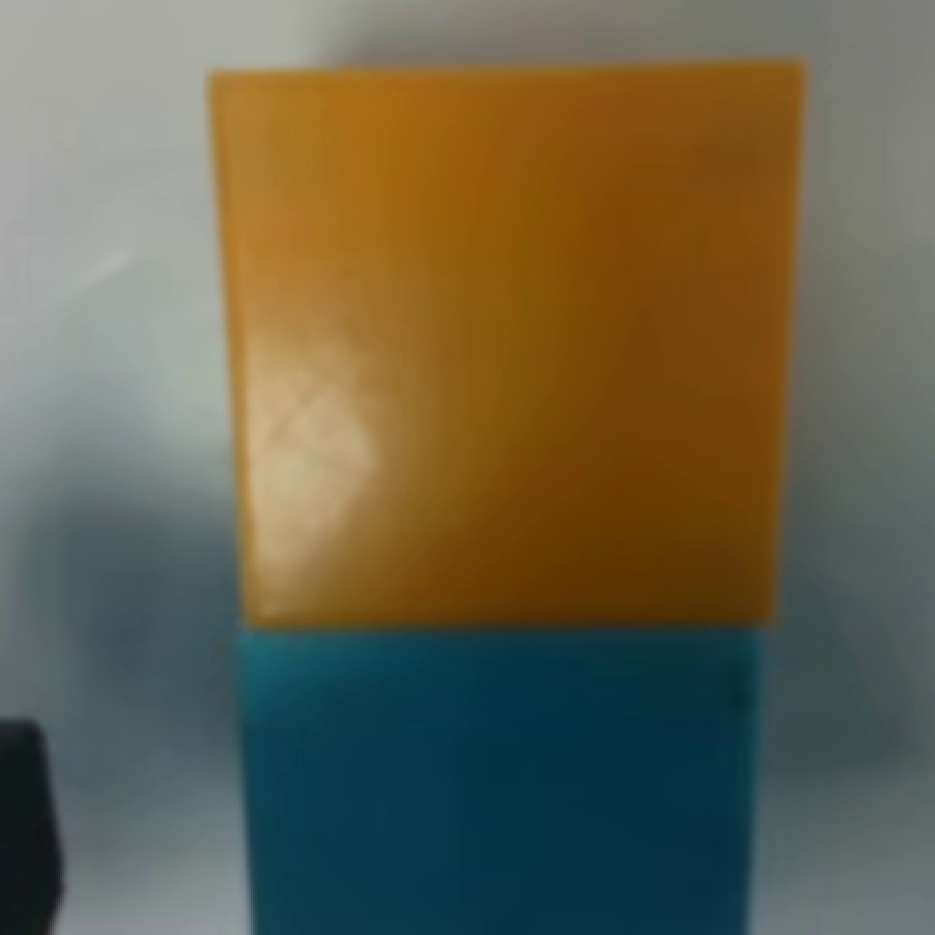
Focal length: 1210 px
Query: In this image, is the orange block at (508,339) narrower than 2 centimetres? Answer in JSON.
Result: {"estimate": false}
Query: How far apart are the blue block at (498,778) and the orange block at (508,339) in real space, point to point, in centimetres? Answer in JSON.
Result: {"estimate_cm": 3.8}
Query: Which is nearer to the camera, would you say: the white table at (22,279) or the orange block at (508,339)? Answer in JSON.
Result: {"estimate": "orange block"}
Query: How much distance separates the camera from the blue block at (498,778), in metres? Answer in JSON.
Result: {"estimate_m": 0.103}
